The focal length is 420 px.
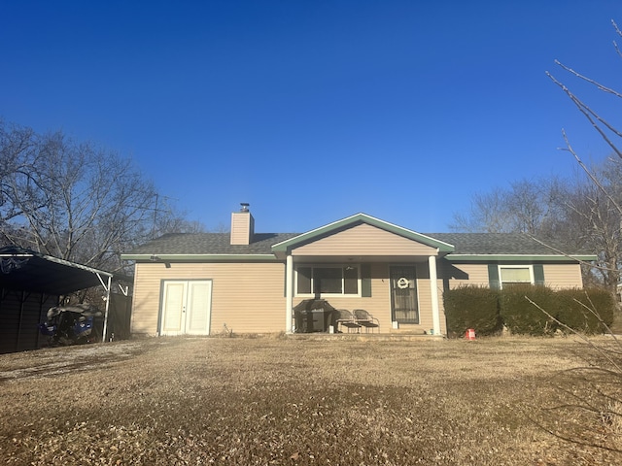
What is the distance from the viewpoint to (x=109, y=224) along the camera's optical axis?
21.8m

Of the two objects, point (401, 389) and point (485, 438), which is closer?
point (485, 438)

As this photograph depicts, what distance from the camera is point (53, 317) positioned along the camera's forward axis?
13898 millimetres

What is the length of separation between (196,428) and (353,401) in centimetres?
165

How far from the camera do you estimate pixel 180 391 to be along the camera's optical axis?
4.95 metres

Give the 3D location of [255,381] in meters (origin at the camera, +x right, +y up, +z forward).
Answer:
(-0.73, -1.95, 5.52)

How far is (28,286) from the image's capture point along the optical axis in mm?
14688

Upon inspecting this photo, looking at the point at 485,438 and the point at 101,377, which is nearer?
the point at 485,438

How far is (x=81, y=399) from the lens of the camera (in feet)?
15.2

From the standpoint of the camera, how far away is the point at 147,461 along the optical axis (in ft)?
10.1

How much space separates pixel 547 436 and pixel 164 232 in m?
27.4

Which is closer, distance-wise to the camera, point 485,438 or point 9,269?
point 485,438

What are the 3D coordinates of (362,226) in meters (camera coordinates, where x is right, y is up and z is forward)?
(1.60, 0.20, 13.21)

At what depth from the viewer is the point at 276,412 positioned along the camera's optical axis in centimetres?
411

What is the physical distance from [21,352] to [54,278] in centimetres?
474

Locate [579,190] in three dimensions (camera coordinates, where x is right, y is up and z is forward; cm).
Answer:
(1127, 177, 1766)

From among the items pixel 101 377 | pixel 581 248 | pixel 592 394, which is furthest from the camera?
pixel 581 248

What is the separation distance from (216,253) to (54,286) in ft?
22.3

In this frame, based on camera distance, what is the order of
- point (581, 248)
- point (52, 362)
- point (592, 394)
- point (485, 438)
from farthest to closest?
point (581, 248), point (52, 362), point (592, 394), point (485, 438)

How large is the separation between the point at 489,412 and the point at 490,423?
1.13 feet

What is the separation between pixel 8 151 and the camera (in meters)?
17.9

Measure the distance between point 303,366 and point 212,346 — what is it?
4.10 metres

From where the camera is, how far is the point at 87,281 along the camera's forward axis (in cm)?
1576
